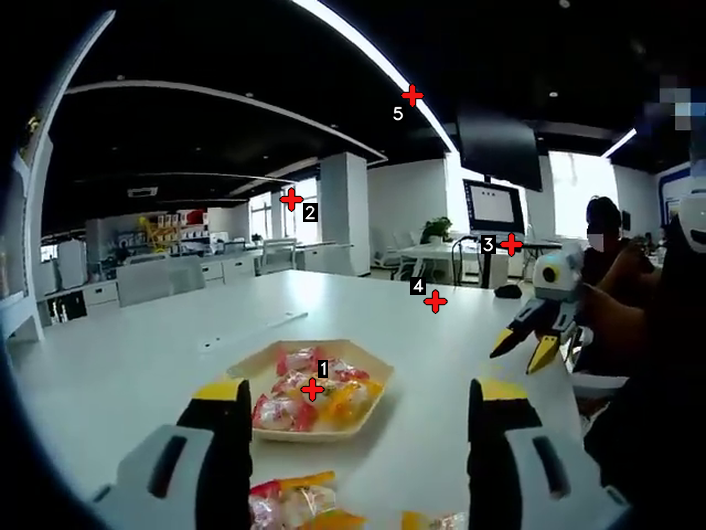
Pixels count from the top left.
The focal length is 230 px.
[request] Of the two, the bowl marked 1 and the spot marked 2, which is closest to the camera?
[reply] bowl marked 1
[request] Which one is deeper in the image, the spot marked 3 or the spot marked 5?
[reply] spot marked 5
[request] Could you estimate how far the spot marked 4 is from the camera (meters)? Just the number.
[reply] 0.62
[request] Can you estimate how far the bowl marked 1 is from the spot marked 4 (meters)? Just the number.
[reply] 0.48
